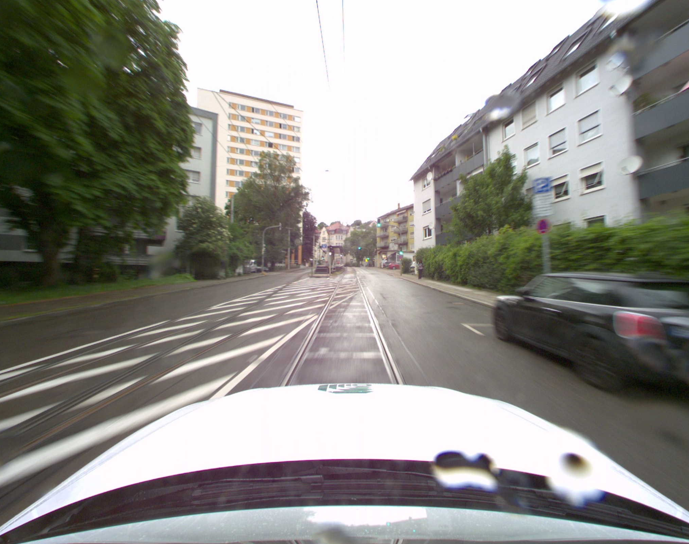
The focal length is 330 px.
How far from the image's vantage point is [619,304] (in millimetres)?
4095

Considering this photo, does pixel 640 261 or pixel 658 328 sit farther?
pixel 640 261

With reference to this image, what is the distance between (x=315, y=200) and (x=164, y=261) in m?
27.7

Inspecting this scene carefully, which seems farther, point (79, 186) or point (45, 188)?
point (79, 186)

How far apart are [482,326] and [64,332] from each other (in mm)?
9739

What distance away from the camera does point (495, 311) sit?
6973 mm

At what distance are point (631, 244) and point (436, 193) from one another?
25863 mm

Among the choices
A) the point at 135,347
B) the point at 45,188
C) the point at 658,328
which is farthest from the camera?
the point at 45,188

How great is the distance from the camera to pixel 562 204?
760 inches

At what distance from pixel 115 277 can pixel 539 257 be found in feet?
84.8

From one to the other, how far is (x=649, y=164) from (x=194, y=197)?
37.1m

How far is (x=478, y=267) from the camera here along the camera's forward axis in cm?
1786

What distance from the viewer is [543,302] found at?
5342 millimetres

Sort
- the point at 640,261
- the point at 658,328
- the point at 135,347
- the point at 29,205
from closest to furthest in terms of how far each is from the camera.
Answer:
1. the point at 658,328
2. the point at 135,347
3. the point at 640,261
4. the point at 29,205

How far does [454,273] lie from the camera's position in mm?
21012

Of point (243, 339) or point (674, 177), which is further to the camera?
point (674, 177)

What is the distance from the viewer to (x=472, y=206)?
67.7 ft

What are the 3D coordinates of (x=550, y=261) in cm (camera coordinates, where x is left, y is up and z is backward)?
(-717, 38, -1157)

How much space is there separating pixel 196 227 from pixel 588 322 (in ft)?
103

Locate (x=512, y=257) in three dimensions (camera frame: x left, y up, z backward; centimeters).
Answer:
(-690, 60, -1365)

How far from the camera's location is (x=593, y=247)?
9868 mm

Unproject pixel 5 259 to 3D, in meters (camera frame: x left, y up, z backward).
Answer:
(28.40, 1.03, -27.15)

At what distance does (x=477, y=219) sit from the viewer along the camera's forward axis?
20972 mm
